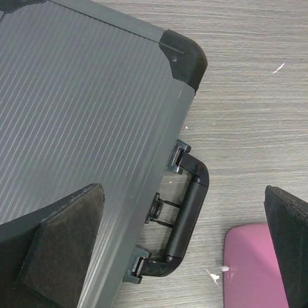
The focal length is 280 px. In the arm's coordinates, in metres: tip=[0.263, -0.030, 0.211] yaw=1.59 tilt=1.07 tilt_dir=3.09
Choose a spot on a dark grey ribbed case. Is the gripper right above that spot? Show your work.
Dark grey ribbed case: at (45, 115)
Where the gripper would land: (165, 199)
Offset right in the image ~ -0.110 m
Offset up in the image ~ 0.069 m
Image right, in the arm's axes = (cos(yaw), sin(yaw)) = (cos(1.59), sin(1.59)) = (-0.019, 1.000)
Image up, in the arm's axes = (-sin(yaw), cos(yaw)) = (-1.000, -0.019)
Move = offset right * image right + offset up * image up = -0.110 * (-0.019, 1.000) + 0.069 * (-1.000, -0.019) = (-0.067, -0.111) m
Target = tip + move = (0.263, -0.030) + (-0.067, -0.111) = (0.196, -0.141) m
Distance to move = sqrt((-0.067)**2 + (-0.111)**2) = 0.130 m
Lined up (within 0.02 m)? 0.130 >= 0.02, so no
